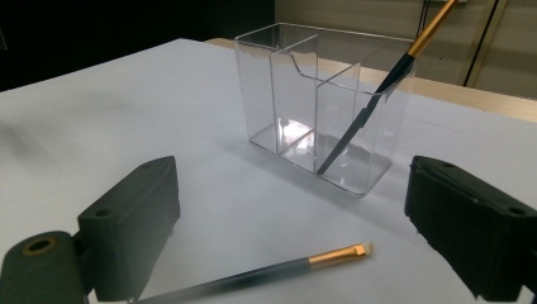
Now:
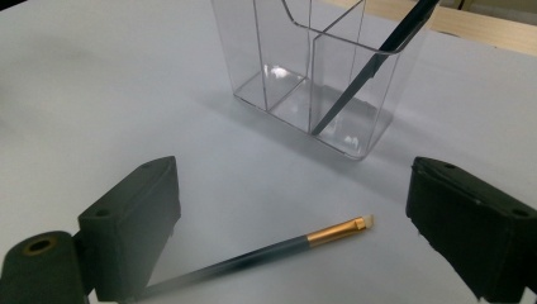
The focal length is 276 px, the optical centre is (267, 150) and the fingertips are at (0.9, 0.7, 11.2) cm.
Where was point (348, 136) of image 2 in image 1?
[349, 175]
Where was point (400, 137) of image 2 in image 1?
[399, 179]
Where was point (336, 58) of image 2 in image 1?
[337, 108]
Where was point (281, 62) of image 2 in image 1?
[293, 116]
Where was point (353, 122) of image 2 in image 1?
[354, 164]
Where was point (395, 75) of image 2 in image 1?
[385, 122]
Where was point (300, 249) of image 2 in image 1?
[301, 271]
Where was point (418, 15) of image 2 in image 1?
[401, 69]
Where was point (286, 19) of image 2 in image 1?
[294, 71]
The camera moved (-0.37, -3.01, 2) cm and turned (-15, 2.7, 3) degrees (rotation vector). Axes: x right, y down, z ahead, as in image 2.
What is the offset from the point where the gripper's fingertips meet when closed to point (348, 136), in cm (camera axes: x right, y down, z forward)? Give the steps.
In image 1: (349, 175)
Lens distortion: small
Corrected for the turn = (349, 175) rotated by (15, -2.7, -3) degrees = (335, 98)
Shift in y = 98 - 136 = -38 px
Pixels from centre = 98 - 150 = -52 px
Depth = (focal length * move down - pixels from centre * move ahead) / shift = (276 * (-3.01) - (-52) * 2) / (-38) = (-830.76 - (-104)) / (-38) = -726.76 / (-38) = 19.1 cm
Right of the camera = (x - centre x) * depth / focal length = (348 - 267) * 19.1 / 276 = 5.6 cm
Down from the camera = (y - centre y) * depth / focal length = (136 - 150) * 19.1 / 276 = -1.0 cm
Offset = (right, down, depth) - fingertips = (5.6, -1.0, 19.1) - (0.9, 0.7, 11.2) = (4.7, -1.7, 7.9) cm
Would closing now pinch that exact spot? no
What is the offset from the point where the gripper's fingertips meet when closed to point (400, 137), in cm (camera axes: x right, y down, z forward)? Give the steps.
In image 1: (399, 179)
Lens distortion: small
Corrected for the turn = (399, 179) rotated by (15, -2.7, -3) degrees = (384, 100)
Shift in y = 100 - 137 = -37 px
Pixels from centre = 100 - 150 = -50 px
Depth = (focal length * move down - pixels from centre * move ahead) / shift = (276 * (-3.01) - (-50) * 2) / (-37) = (-830.76 - (-100)) / (-37) = -730.76 / (-37) = 19.8 cm
Right of the camera = (x - centre x) * depth / focal length = (400 - 267) * 19.8 / 276 = 9.5 cm
Down from the camera = (y - centre y) * depth / focal length = (137 - 150) * 19.8 / 276 = -0.9 cm
Offset = (right, down, depth) - fingertips = (9.5, -0.9, 19.8) - (0.9, 0.7, 11.2) = (8.6, -1.6, 8.6) cm
Would closing now pinch that exact spot? no
